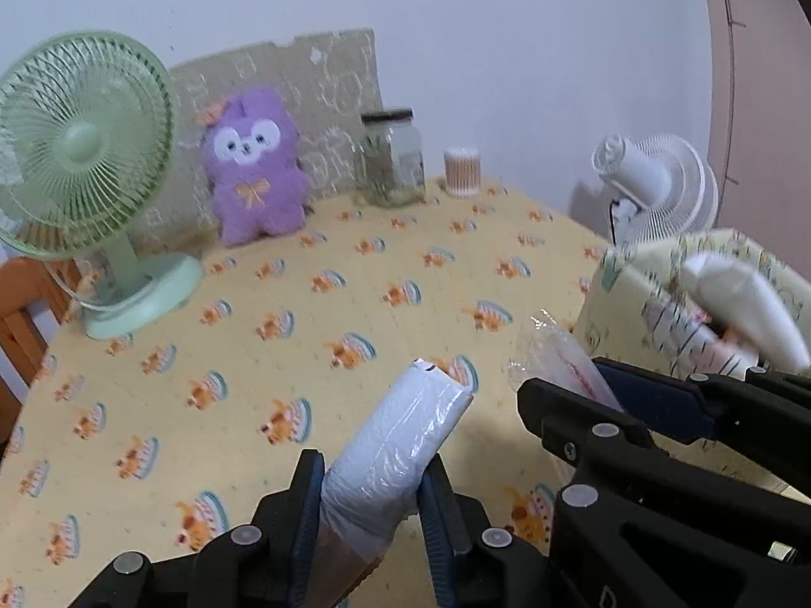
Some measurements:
Seen from the camera, does reaching the purple plush toy located at <261, 188> from its left put the hand between the white fan located at <669, 185> and the purple plush toy located at <261, 188>?
A: yes
B: no
B
If you cropped inward from the right edge of this photo, which would be cut off first, the white plastic-wrapped soft roll located at <370, 483> or the green desk fan located at <73, 136>?
A: the white plastic-wrapped soft roll
B: the green desk fan
A
Cutting the print down the middle and keeping only the right piece, would you still have most of the yellow patterned cloth located at <151, 442>?
A: yes
B: no
B
Would a camera move just long enough to touch the purple plush toy located at <261, 188> be too short to touch the white plastic-wrapped soft roll located at <370, 483>?
A: yes
B: no
B
If detections are sorted by top-left-origin y in descending order, which comes first, the purple plush toy located at <261, 188> or the white plastic-wrapped soft roll located at <370, 483>?
A: the purple plush toy
B: the white plastic-wrapped soft roll
B
If the photo were read like a map with north at the top, which of the white plastic-wrapped soft roll located at <370, 483> or the purple plush toy located at <261, 188> would be further north?
A: the white plastic-wrapped soft roll
B: the purple plush toy
B
